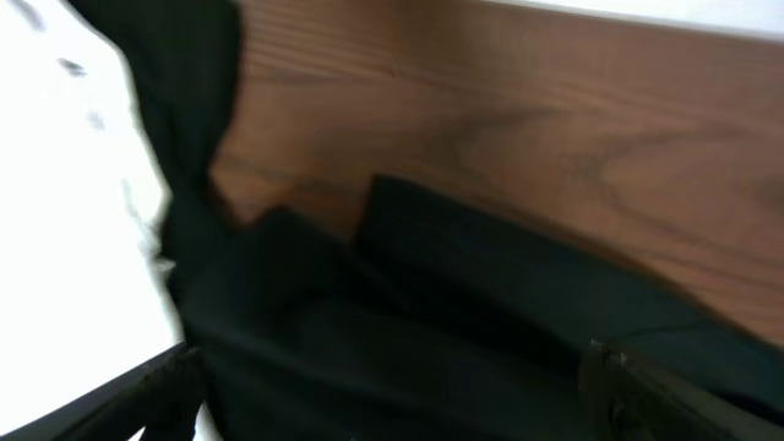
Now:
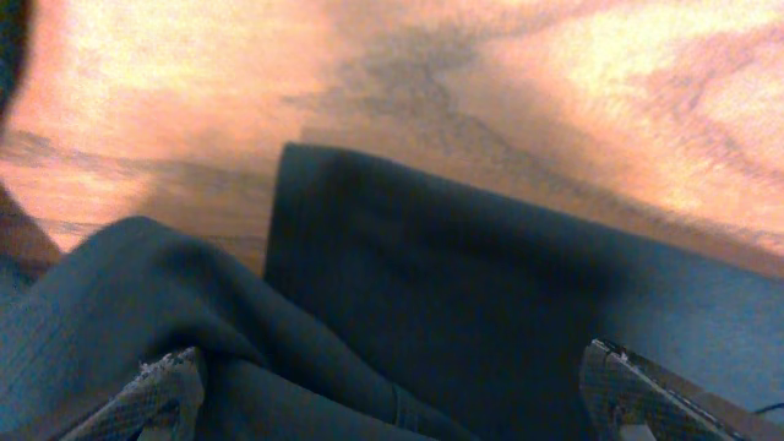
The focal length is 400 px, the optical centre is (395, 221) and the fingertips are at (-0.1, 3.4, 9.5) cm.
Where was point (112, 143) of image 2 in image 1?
[274, 164]
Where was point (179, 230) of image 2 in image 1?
[306, 217]
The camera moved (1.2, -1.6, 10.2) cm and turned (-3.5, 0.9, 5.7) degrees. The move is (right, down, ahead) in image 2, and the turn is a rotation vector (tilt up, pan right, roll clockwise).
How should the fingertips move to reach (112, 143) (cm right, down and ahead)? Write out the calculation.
Match in image 1: (274, 164)
Lens distortion: small
Without the rotation = (274, 164) rotated by (3.5, -0.9, -5.7) degrees = (260, 151)
Shift in x = 260 - 112 = 148 px
Pixels from centre = 260 - 395 = -135 px
Depth = (focal length * move right - pixels from centre * move ahead) / shift = (400 * 1.2 - (-135) * 10.2) / 148 = (480 - (-1377)) / 148 = 1857 / 148 = 12.5 cm
Right of the camera: about -9.0 cm
Down from the camera: about -2.5 cm
Offset = (right, down, depth) - fingertips = (-9.0, -2.5, 12.5) - (-0.1, 3.4, 9.5) = (-8.9, -5.9, 3.0) cm
Between the fingers? no
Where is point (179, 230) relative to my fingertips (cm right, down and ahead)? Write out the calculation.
Match in image 1: (306, 217)
Lens distortion: small
Without the rotation = (306, 217) rotated by (3.5, -0.9, -5.7) degrees = (298, 202)
Shift in x = 298 - 179 = 119 px
Pixels from centre = 298 - 395 = -97 px
Depth = (focal length * move right - pixels from centre * move ahead) / shift = (400 * 1.2 - (-97) * 10.2) / 119 = (480 - (-989.4)) / 119 = 1469.4 / 119 = 12.3 cm
Right of the camera = (x - centre x) * depth / focal length = (179 - 395) * 12.3 / 400 = -6.6 cm
Down from the camera = (y - centre y) * depth / focal length = (230 - 221) * 12.3 / 400 = 0.3 cm
Offset = (right, down, depth) - fingertips = (-6.6, 0.3, 12.3) - (-0.1, 3.4, 9.5) = (-6.5, -3.1, 2.8) cm
Between the fingers? no
